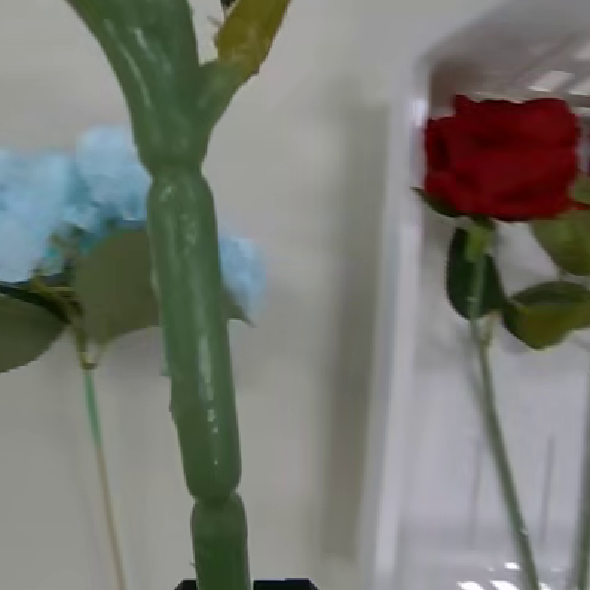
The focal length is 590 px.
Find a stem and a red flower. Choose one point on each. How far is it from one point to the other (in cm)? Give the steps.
Stem: at (520, 537), depth: about 36.0 cm
Red flower: at (506, 161), depth: about 28.2 cm
Gap across the image: about 21.9 cm
Depth gap = 36.0 - 28.2 = 7.8 cm
Distance = sqrt(gap across the image^2 + depth gap^2) = sqrt(21.9^2 + 7.8^2) = 23.2 cm
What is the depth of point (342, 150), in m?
0.35
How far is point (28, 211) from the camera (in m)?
0.26
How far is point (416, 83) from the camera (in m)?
0.32
